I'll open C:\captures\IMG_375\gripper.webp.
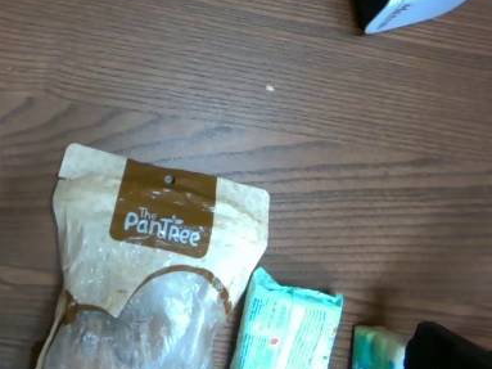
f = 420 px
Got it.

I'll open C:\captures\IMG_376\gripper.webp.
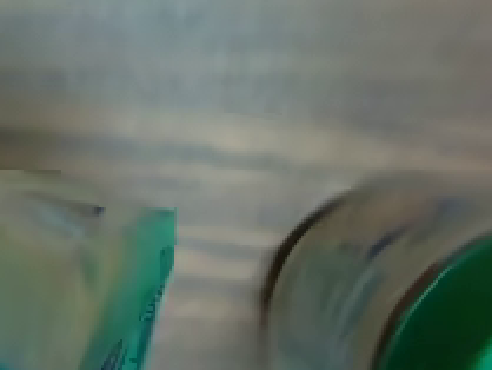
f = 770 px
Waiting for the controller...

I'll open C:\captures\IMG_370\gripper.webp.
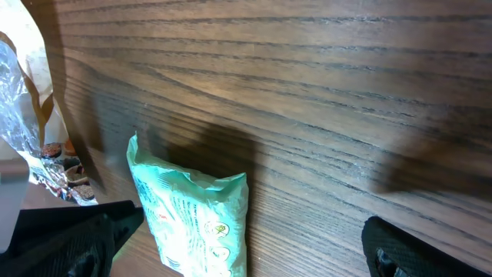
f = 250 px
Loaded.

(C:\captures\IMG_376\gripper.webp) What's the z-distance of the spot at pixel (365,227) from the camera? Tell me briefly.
The depth is 169 millimetres.
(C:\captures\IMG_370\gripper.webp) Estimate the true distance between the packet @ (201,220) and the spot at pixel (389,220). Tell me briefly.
It's about 88 millimetres.
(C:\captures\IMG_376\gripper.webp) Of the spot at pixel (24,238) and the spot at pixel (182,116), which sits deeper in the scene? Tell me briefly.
The more distant is the spot at pixel (182,116).
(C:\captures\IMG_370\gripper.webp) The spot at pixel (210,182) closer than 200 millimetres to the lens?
Yes.
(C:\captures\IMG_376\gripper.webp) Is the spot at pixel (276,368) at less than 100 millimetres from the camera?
No.
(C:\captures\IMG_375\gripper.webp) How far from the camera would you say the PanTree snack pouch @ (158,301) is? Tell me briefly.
Its depth is about 275 millimetres.
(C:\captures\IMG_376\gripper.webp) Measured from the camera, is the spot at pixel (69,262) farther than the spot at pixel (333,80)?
No.
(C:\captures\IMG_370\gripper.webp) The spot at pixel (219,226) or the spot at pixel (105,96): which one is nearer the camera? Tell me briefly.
Looks like the spot at pixel (219,226).
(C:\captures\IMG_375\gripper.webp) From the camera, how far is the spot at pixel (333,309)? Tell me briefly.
About 320 millimetres.
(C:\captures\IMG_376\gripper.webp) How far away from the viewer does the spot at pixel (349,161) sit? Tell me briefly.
Maybe 198 millimetres.
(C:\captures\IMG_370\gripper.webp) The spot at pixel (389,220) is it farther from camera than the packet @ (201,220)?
No.
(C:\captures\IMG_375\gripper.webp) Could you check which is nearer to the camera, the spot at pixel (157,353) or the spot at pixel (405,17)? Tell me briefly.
The spot at pixel (157,353), I think.
